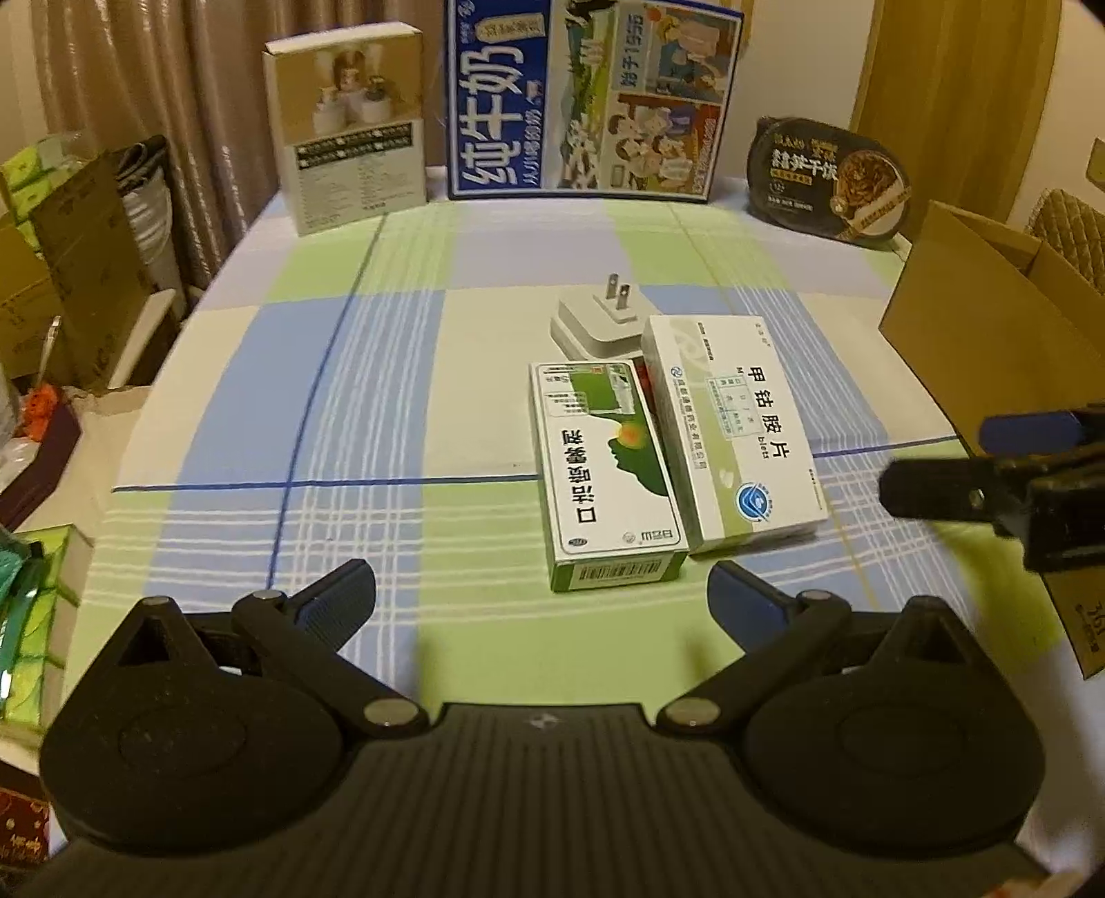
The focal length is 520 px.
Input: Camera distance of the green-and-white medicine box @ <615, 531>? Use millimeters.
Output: About 202 mm
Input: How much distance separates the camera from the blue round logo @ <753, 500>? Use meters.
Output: About 0.219 m
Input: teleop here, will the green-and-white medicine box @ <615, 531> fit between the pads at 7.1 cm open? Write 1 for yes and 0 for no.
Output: 1
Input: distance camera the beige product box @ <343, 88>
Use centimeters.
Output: About 33.5 cm
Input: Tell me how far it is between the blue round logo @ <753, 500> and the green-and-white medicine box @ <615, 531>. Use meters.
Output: About 0.069 m
